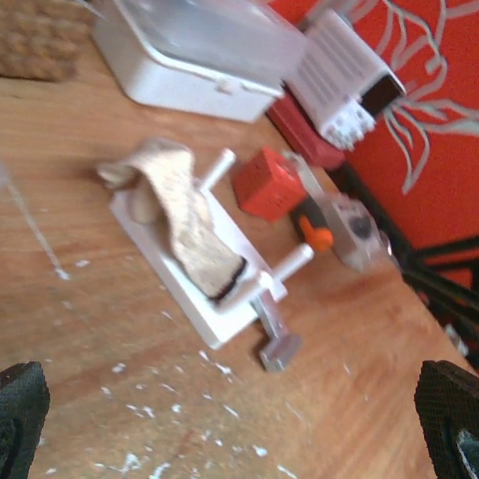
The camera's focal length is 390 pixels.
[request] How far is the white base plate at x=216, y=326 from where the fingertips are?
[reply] Something like 0.225 m.
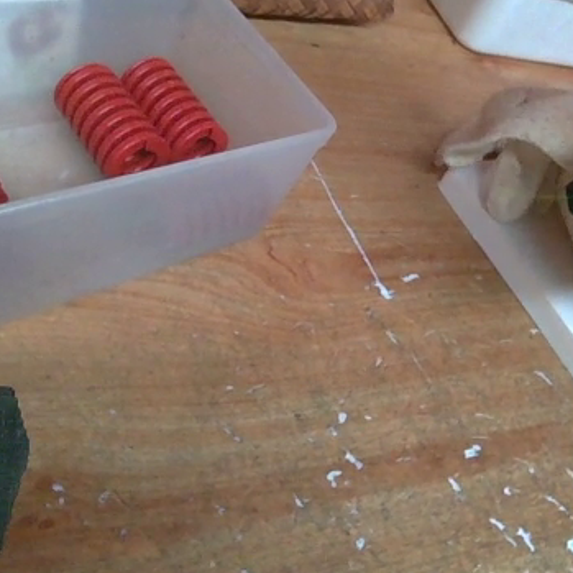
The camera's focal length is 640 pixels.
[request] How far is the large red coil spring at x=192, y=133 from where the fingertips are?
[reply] Something like 0.199 m.
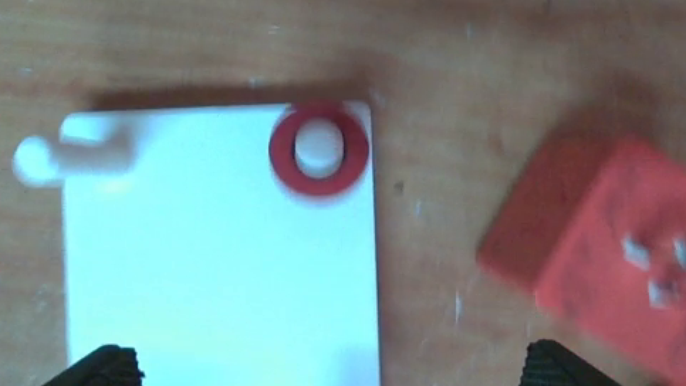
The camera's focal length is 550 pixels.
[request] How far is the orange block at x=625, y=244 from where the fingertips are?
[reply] Something like 0.116 m.
